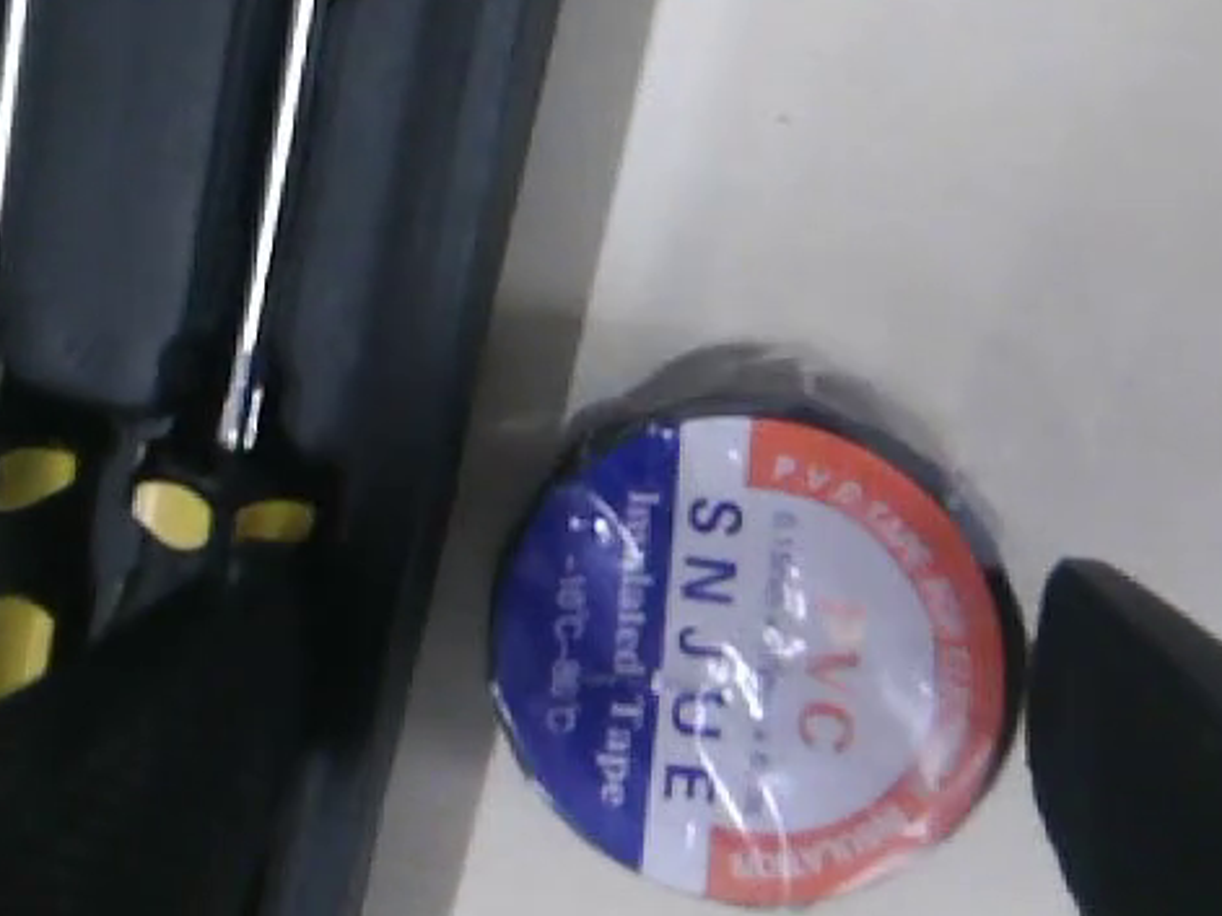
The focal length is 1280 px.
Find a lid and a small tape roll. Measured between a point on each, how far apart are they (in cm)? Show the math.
Lid: pixel (483, 144), depth ≈ 10.7 cm
Small tape roll: pixel (756, 634), depth ≈ 11.7 cm
Offset across the image ≈ 4.9 cm
Depth offset = 11.7 − 10.7 = 1.0 cm
Distance = √(offset across the image² + depth offset²) = √(4.9² + 1.0²) = 5.0 cm
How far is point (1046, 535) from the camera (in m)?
0.13
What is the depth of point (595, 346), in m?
0.13
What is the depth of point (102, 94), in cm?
11.4
